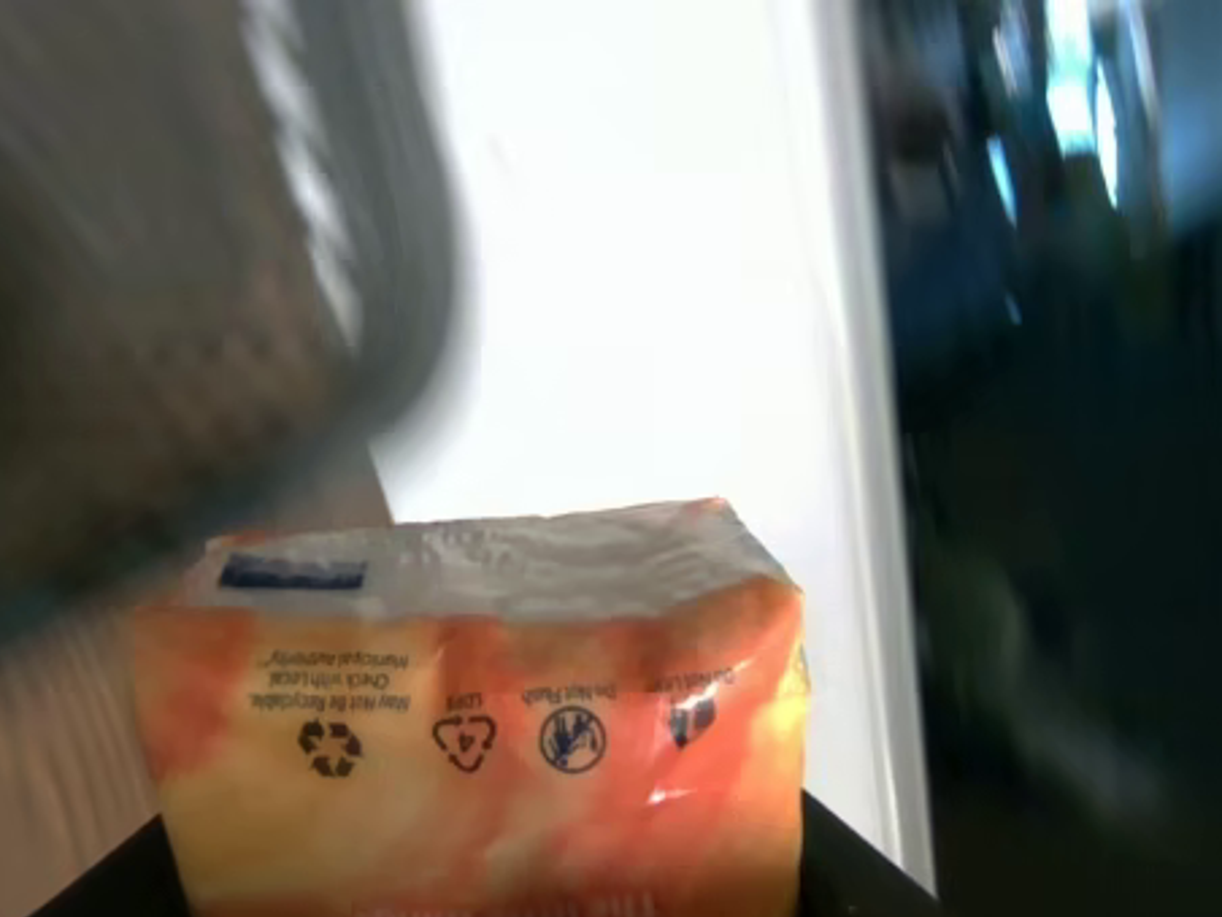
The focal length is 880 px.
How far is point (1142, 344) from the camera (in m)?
0.52
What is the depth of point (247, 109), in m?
0.53
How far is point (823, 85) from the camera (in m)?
0.47
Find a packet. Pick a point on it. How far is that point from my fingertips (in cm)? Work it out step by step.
Where the fingertips would meet: at (480, 799), depth ≈ 9.5 cm
Packet: at (471, 707), depth ≈ 6.4 cm
Forward = object depth - fingertip depth = 6.4 - 9.5 = -3.1 cm
Right of the fingertips ≈ 0.0 cm
Down from the fingertips ≈ -1.8 cm
Straight-line distance = √(forward² + right² + down²) = √((-3.1)² + 0.0² + (-1.8)²) = 3.6 cm
